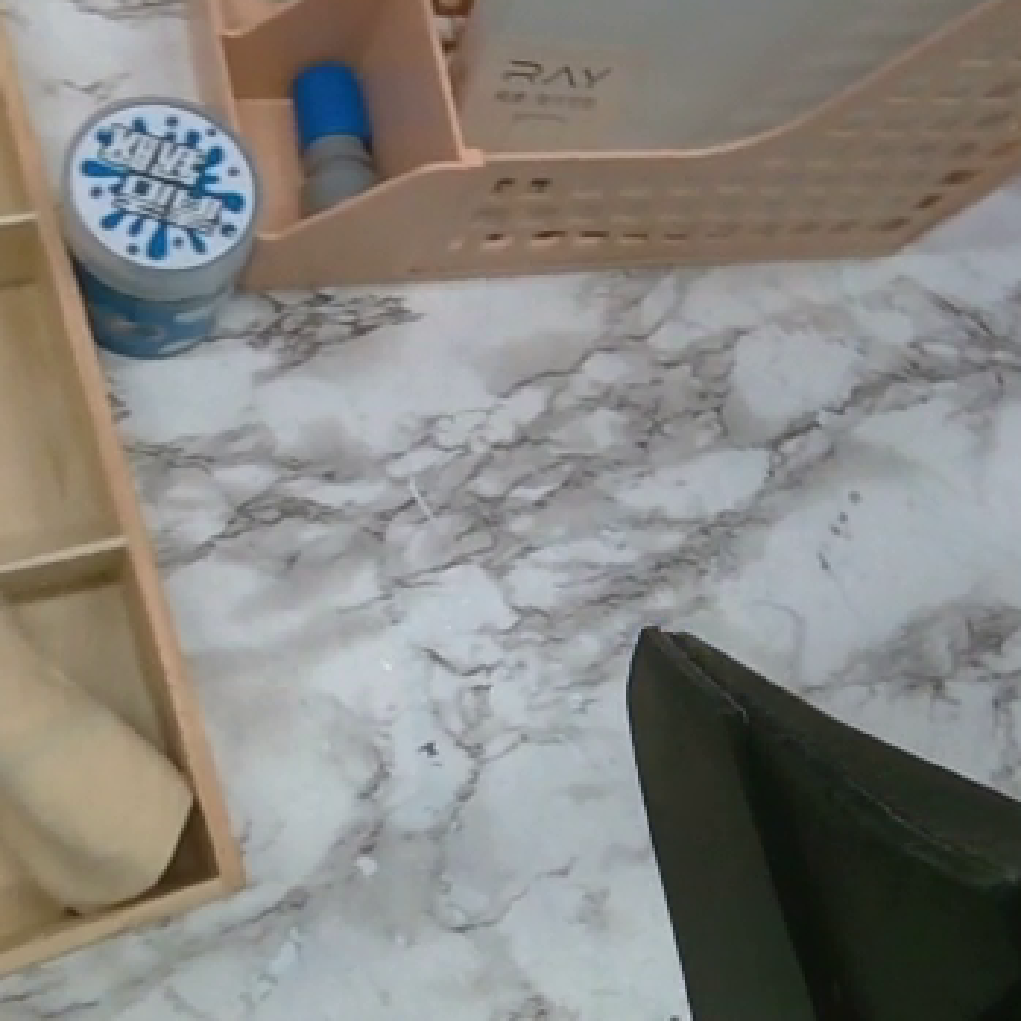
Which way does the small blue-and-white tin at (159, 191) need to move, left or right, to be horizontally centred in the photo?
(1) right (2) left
1
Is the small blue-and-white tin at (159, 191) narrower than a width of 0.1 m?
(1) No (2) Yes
2
